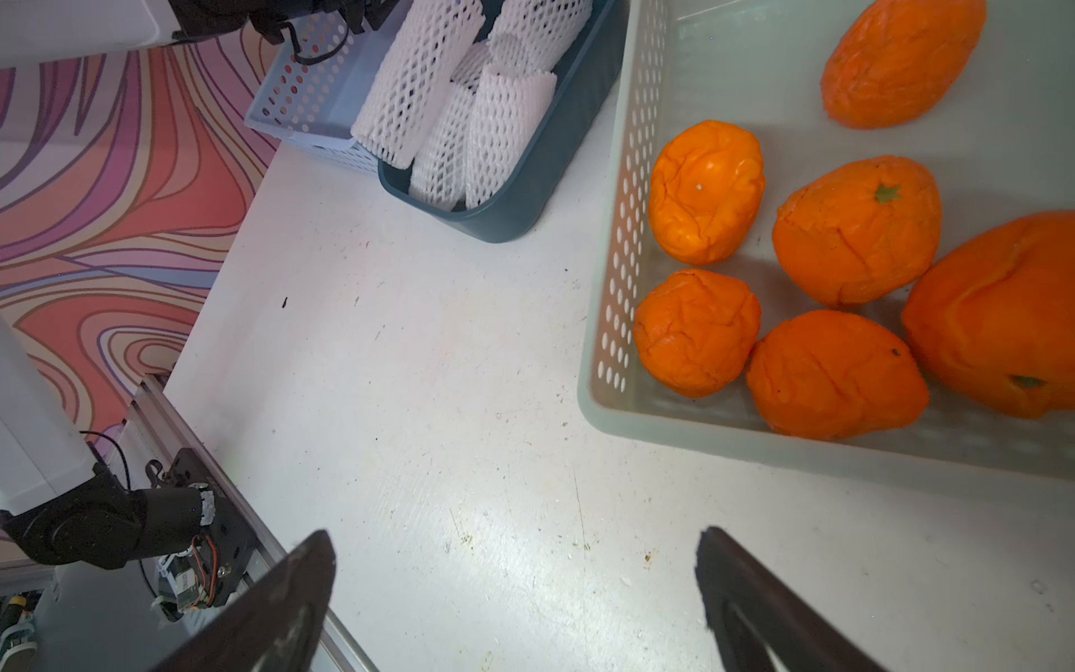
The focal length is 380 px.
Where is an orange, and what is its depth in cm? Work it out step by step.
Position in the image: (707, 185)
Edge pixels: (652, 177), (758, 208)
Span in pixels = √((758 − 652)² + (208 − 177)²) = 110 px
Actual span ≈ 6.2 cm
Distance = focal length × actual span ÷ span in pixels = 380 × 6.2 ÷ 110 = 21.4 cm
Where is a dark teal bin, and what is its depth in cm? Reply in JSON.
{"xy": [588, 68], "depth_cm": 28.5}
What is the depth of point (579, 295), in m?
0.296
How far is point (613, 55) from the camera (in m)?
0.307
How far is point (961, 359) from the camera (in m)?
0.152
